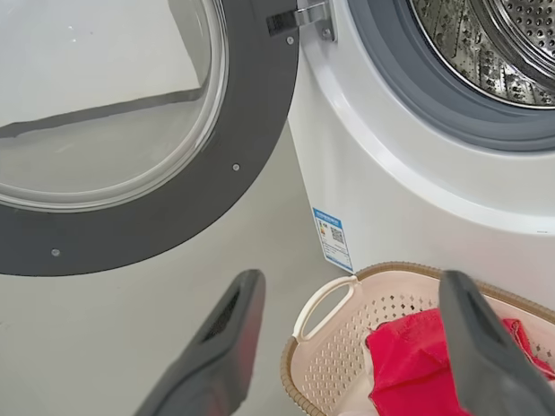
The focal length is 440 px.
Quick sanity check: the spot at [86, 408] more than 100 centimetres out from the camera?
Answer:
No
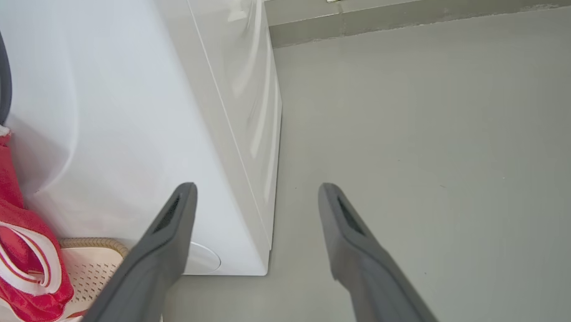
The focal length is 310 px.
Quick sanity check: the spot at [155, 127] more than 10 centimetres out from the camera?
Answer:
Yes
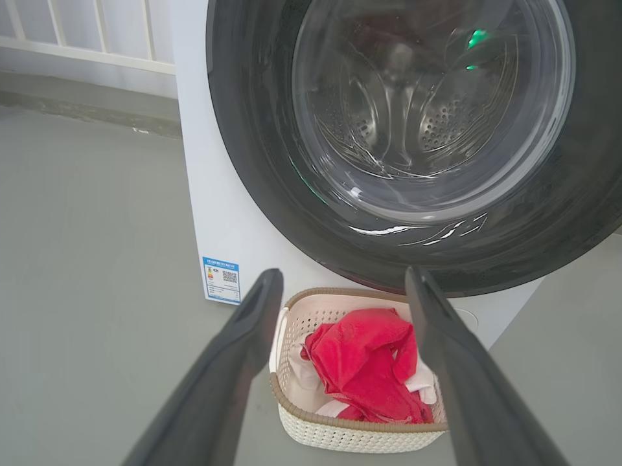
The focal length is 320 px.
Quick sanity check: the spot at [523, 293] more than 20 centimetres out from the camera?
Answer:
Yes
